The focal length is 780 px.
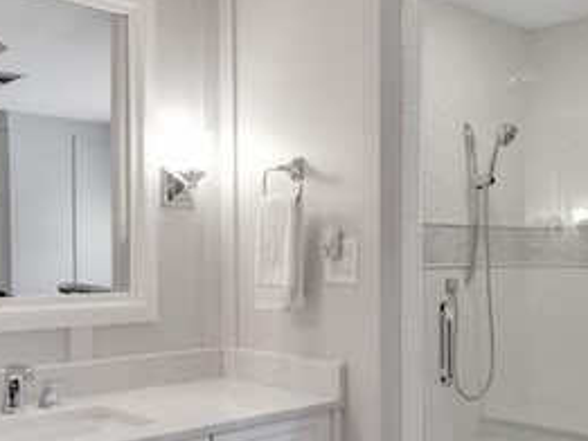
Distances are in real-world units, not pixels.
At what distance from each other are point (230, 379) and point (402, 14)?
135cm

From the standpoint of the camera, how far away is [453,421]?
8.02ft

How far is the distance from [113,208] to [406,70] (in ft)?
3.32

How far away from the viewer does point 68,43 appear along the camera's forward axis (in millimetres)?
2461

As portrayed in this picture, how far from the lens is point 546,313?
8.36 ft

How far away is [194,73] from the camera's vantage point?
2772mm

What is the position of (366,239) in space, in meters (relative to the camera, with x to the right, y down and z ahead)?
(0.21, 0.06, 2.31)

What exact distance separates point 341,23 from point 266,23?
35cm

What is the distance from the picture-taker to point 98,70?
2.52 m

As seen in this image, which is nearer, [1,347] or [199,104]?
[1,347]

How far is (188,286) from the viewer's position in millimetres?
2721

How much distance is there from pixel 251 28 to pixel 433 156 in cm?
80

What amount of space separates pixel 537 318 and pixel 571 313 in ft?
0.37

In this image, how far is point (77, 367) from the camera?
7.91ft

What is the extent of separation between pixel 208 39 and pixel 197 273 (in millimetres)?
827

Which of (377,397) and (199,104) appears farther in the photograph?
(199,104)

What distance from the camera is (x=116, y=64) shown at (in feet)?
8.40

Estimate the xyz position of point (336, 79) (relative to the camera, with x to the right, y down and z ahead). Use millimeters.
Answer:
(132, -428, 2417)

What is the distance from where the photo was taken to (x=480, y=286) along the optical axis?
2.49 meters

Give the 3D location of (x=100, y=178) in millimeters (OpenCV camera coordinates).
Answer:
(-609, -128, 2490)
